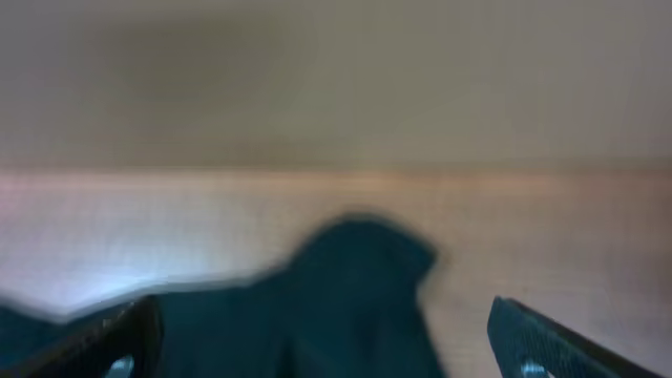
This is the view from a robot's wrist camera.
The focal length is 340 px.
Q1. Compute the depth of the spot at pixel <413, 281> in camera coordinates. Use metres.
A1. I'd say 0.25 m.

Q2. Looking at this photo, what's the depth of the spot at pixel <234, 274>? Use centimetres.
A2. I'd say 27 cm.

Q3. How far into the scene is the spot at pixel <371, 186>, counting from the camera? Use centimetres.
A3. Somewhere near 29 cm.

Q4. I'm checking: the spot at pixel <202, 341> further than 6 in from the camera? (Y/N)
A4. Y

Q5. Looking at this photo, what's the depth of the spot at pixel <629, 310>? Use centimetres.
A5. That's 22 cm.

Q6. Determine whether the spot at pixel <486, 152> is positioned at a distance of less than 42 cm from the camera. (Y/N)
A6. Y

